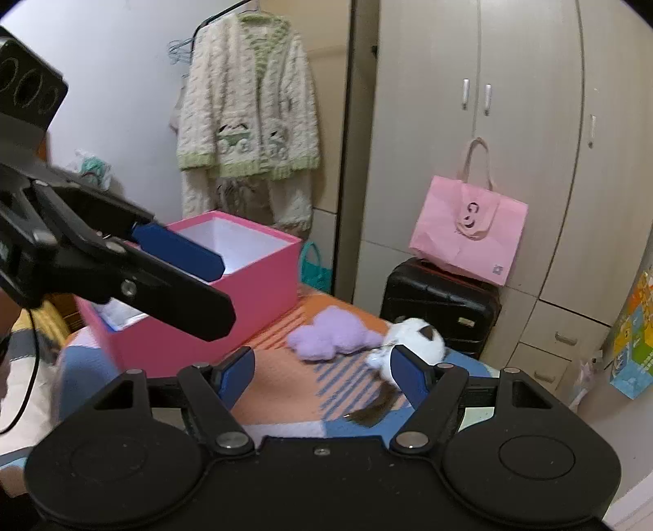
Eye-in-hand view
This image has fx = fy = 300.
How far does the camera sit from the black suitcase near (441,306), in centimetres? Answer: Its depth is about 82.3 centimetres.
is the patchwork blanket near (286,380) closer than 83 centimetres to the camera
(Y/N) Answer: Y
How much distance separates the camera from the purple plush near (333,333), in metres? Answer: It's roughly 0.378 metres from the lens.
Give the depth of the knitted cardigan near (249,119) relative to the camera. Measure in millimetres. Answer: Around 920 millimetres.
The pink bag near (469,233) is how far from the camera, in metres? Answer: I'd say 0.798 metres.
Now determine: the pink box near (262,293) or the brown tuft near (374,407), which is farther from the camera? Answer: I think the pink box.
